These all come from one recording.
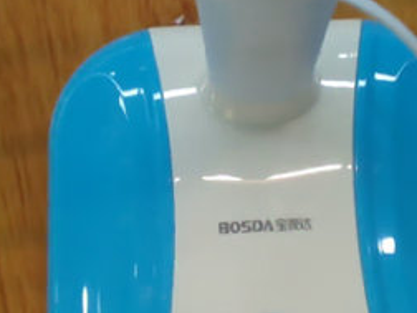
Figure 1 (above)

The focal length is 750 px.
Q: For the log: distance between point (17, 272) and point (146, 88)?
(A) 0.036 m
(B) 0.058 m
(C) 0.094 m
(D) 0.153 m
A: (C) 0.094 m
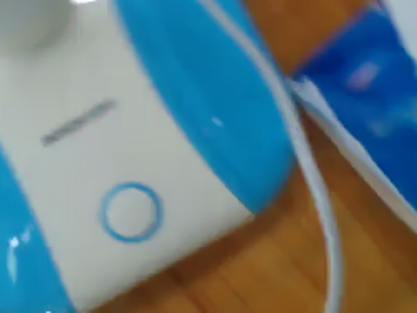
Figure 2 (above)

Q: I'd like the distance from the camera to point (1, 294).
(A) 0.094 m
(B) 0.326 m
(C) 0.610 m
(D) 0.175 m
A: (B) 0.326 m
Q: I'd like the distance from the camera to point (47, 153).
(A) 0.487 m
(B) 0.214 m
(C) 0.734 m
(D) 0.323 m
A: (D) 0.323 m
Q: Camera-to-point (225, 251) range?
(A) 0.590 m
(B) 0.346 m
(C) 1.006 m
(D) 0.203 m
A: (B) 0.346 m
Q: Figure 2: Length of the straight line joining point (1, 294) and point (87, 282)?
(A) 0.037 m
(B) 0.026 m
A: (A) 0.037 m
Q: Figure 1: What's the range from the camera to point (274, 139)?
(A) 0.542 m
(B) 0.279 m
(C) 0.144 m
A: (B) 0.279 m
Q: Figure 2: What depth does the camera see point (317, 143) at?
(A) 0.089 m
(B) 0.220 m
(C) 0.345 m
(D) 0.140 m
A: (C) 0.345 m
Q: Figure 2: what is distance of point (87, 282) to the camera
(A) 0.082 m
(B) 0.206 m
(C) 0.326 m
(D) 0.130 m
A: (C) 0.326 m
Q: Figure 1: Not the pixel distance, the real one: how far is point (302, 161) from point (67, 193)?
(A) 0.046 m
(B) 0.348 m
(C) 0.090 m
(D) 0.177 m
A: (C) 0.090 m
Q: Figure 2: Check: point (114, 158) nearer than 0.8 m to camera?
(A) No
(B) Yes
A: (B) Yes
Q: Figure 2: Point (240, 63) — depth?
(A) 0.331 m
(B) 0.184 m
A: (A) 0.331 m
